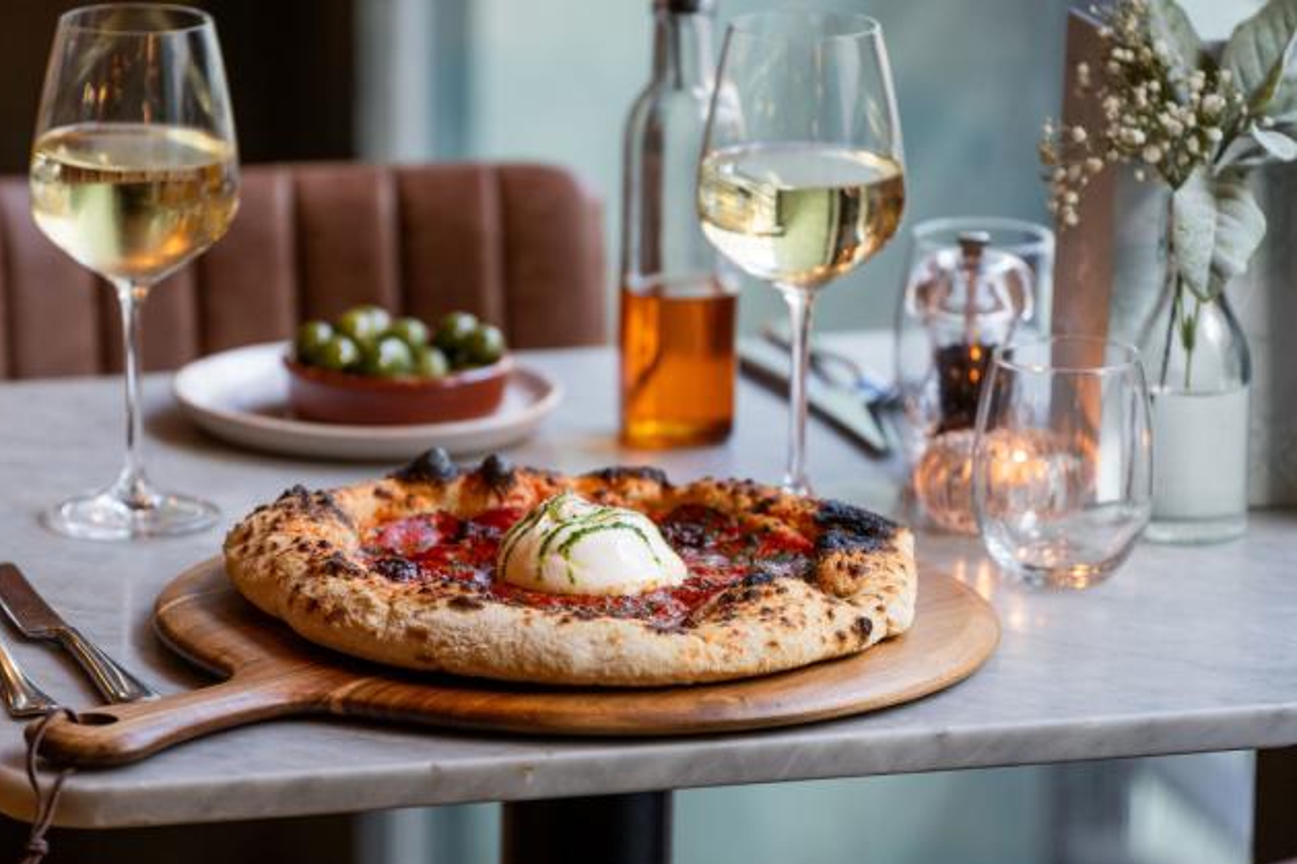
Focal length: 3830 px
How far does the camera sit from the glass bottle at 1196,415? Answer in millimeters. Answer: about 1755 mm
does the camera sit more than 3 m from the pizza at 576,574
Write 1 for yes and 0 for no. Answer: 0
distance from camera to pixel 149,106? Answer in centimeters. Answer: about 176.0 cm
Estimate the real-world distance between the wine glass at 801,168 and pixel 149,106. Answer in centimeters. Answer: about 29.9 cm
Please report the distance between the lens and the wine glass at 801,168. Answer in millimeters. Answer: about 1736 mm
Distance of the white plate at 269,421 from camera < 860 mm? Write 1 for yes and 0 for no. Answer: 0
